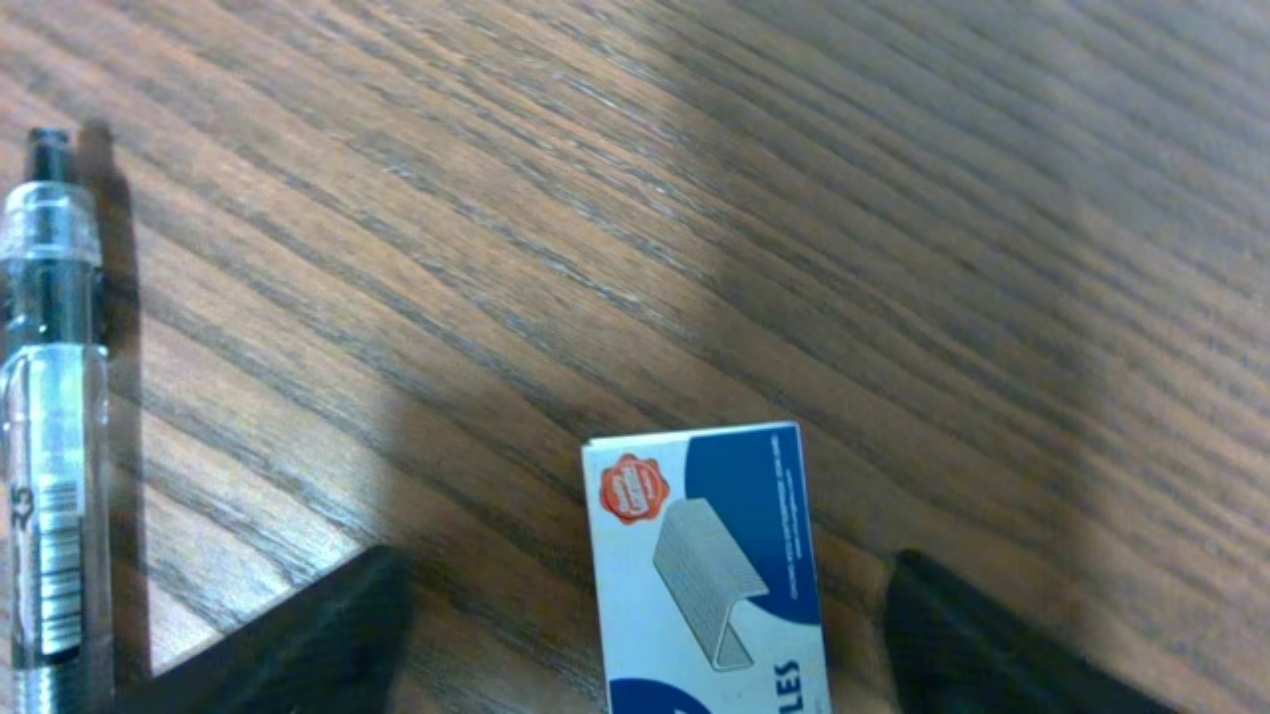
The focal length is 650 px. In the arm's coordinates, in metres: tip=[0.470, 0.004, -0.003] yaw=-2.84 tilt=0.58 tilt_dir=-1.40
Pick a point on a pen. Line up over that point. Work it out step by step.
Pen: at (50, 246)
Spot straight below the gripper: (634, 586)
Offset right in the image ≈ -0.084 m
Offset up in the image ≈ 0.048 m
Image right, in the arm's axes = (cos(yaw), sin(yaw)) = (cos(-2.84), sin(-2.84)) = (-0.955, -0.297)
Image up, in the arm's axes = (-sin(yaw), cos(yaw)) = (0.297, -0.955)
Move = offset right × image right + offset up × image up = -0.084 × (-0.955, -0.297) + 0.048 × (0.297, -0.955) = (0.094, -0.021) m
Target = tip + move = (0.470, 0.004) + (0.094, -0.021) = (0.564, -0.017) m
Distance to move = √(0.094² + (-0.021)²) = 0.096 m
Lined up before moving (within 0.02 m)? 0.096 ≥ 0.02, so no
